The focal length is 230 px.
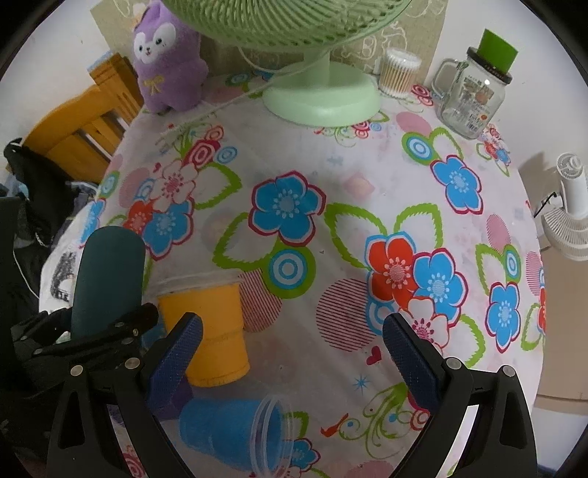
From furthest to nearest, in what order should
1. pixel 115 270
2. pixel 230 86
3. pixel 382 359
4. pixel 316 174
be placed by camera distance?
pixel 230 86 → pixel 316 174 → pixel 382 359 → pixel 115 270

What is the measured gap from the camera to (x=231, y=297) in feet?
0.55

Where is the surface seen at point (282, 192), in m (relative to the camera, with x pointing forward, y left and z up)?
(0.231, 0.010, 0.062)

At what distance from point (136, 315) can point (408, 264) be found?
237 millimetres

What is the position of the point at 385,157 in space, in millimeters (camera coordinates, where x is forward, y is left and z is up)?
(237, -112, 112)

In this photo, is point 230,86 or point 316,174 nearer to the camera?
point 316,174

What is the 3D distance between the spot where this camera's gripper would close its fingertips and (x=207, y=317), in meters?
0.07

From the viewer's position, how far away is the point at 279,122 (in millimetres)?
264

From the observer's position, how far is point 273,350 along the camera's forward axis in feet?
0.61

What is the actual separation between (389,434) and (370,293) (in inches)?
5.91

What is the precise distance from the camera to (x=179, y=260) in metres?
0.22

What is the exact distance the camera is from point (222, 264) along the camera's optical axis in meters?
0.21

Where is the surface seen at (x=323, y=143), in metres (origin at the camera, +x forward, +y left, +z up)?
(0.248, -0.038, 0.129)

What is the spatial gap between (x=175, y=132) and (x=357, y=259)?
0.32 metres

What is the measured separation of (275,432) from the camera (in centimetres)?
15.0

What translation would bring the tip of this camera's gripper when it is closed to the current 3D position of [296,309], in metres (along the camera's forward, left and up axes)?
(0.068, -0.003, -0.015)

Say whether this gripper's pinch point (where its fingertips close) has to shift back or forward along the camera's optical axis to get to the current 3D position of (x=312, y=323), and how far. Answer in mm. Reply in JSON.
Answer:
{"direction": "forward", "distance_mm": 63}

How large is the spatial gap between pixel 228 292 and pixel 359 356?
126 millimetres

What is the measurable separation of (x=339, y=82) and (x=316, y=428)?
420mm

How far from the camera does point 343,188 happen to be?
228 millimetres

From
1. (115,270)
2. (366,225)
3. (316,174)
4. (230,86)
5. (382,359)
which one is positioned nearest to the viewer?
(115,270)

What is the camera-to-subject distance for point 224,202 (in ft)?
0.77

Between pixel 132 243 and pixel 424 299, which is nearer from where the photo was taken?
pixel 132 243

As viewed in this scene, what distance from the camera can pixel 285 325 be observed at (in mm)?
193

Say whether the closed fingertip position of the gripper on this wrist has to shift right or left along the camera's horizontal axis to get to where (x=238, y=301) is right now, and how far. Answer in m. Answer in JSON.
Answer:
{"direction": "left", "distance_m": 0.044}

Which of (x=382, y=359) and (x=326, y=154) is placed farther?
(x=326, y=154)

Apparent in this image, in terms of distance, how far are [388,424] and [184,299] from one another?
0.21 metres
